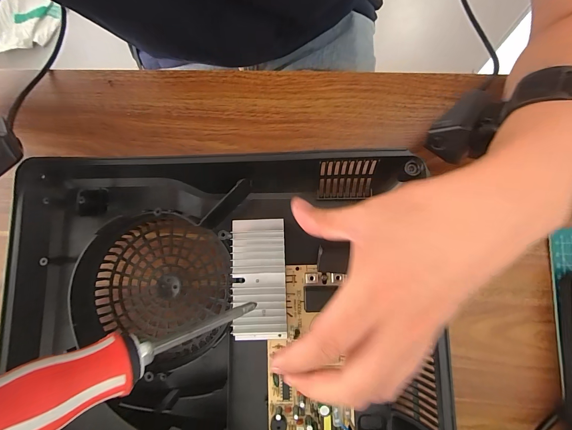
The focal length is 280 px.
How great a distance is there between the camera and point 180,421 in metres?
0.222

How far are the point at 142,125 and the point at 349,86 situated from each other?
0.214 metres

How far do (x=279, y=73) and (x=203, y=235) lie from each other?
18.0 centimetres

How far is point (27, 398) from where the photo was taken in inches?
3.74

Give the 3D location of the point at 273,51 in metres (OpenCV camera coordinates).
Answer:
(-0.015, -0.206, 0.354)

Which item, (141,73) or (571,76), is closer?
(571,76)

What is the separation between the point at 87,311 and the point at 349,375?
0.719ft

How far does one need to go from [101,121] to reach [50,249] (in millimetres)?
136

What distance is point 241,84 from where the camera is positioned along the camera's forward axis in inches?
11.35

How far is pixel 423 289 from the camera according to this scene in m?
0.138

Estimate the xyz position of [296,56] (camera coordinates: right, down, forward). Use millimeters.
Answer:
(14, -216, 381)

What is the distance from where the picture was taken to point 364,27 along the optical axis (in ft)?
1.280

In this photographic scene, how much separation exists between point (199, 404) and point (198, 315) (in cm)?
6.9

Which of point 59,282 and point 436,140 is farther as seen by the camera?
point 59,282

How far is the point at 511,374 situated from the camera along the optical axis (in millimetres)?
248

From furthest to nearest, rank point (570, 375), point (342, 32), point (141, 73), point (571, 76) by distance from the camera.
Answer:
point (342, 32) > point (141, 73) > point (570, 375) > point (571, 76)

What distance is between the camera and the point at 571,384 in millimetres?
230

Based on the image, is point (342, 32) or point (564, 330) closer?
point (564, 330)

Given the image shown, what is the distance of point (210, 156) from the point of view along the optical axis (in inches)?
11.03

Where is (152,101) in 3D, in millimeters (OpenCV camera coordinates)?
(-139, -118, 291)

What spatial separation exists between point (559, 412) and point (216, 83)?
16.92 inches

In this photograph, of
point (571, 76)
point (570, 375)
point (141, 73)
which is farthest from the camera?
point (141, 73)

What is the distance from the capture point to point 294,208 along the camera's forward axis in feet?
0.660
